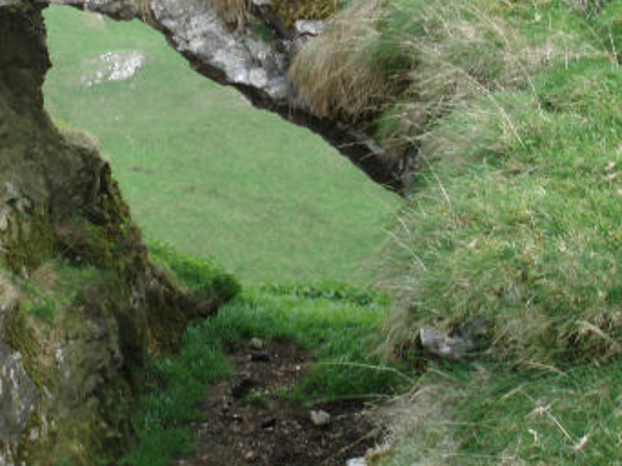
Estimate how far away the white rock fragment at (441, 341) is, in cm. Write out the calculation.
Endpoints: (416, 336), (471, 352)
Actual size: about 25.6 cm
Size in pixels = sqrt((471 - 416)^2 + (352 - 336)^2) = 57 px
Focal length: about 970 px
Distance = focal length * actual size / size in pixels = 970 * 25.6 / 57 = 435.6 cm
